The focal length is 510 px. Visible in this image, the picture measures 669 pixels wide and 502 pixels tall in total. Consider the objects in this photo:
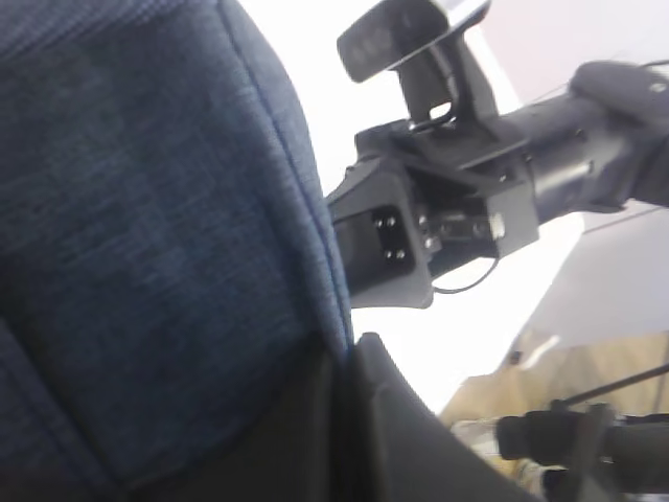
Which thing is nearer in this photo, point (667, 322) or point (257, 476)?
point (257, 476)

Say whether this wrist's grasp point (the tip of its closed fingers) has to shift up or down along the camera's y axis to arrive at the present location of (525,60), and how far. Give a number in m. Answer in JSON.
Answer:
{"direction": "up", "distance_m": 0.317}

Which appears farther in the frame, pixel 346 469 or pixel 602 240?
pixel 602 240

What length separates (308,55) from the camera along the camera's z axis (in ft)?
1.514

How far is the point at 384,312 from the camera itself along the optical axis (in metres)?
0.427

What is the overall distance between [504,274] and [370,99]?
0.796 feet

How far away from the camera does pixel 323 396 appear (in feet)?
0.289

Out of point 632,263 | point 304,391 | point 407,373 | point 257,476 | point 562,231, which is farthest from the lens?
point 632,263

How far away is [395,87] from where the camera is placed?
0.536 metres

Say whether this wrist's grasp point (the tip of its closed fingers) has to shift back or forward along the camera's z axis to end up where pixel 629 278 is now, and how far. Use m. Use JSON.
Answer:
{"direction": "forward", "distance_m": 1.408}

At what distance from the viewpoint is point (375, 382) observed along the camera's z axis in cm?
9.2

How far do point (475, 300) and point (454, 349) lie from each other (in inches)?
2.69

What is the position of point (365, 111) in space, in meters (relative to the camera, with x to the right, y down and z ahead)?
(0.029, -0.117, 0.493)

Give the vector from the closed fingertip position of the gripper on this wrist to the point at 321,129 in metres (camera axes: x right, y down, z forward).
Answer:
(-0.014, -0.122, 0.321)

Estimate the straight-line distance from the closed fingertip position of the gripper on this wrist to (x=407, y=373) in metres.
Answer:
0.318

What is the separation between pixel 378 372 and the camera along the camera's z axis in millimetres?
95

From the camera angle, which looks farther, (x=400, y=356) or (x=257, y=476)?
(x=400, y=356)

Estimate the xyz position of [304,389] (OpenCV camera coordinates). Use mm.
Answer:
(-5, 27, 90)

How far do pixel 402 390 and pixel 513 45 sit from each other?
860 millimetres

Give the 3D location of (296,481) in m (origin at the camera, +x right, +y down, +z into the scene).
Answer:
(-0.005, 0.031, 0.065)

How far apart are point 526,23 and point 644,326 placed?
1195 millimetres

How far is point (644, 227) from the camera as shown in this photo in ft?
4.698

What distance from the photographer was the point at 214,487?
64mm

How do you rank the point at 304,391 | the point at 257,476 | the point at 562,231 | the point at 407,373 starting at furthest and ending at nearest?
the point at 562,231 > the point at 407,373 > the point at 304,391 > the point at 257,476

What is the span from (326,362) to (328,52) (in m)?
0.428

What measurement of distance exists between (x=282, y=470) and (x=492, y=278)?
20.33 inches

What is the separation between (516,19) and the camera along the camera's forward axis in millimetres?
803
